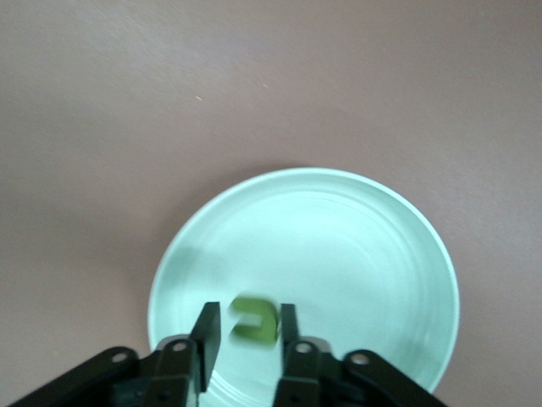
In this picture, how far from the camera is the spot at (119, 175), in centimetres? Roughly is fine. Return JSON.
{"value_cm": 21}

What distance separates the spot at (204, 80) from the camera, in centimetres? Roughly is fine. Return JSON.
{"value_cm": 21}

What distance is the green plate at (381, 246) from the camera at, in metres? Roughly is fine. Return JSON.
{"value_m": 0.22}

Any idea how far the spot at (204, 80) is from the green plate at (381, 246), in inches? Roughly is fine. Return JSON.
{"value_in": 6}

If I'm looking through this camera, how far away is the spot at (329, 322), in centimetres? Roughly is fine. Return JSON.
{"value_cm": 23}

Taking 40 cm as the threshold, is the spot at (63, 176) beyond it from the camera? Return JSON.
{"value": false}

